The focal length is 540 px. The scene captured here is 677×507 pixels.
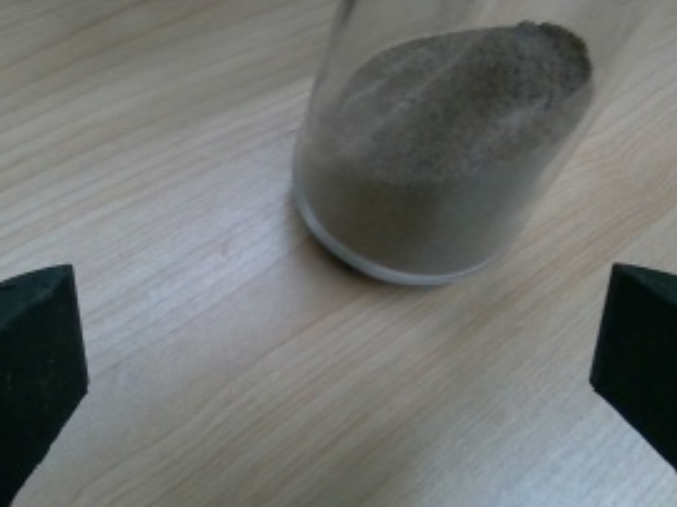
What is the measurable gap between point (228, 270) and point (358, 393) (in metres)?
0.073

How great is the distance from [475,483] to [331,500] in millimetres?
55

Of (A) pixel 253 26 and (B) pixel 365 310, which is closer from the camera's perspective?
(B) pixel 365 310

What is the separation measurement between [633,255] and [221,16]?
252 millimetres

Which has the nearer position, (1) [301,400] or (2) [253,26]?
(1) [301,400]

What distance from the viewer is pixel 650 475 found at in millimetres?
222

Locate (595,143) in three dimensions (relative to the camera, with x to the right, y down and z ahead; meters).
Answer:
(0.141, -0.061, 0.314)

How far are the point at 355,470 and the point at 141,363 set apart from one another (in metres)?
0.089

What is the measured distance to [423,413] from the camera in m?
0.215

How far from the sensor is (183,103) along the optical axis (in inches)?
10.45

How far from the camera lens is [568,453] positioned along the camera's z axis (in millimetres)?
220

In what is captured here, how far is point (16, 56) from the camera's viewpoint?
0.844 ft

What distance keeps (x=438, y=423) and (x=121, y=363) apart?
4.86 inches

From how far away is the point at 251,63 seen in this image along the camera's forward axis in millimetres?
291

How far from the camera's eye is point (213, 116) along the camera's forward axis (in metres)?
0.266

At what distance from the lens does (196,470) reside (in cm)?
18.4

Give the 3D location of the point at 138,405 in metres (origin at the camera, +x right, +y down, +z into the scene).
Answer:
(-0.072, 0.055, 0.190)

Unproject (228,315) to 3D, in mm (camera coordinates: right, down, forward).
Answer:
(-45, 25, 216)

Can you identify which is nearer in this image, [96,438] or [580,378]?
[96,438]

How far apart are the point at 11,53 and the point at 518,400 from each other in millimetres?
288

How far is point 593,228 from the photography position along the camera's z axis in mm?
281
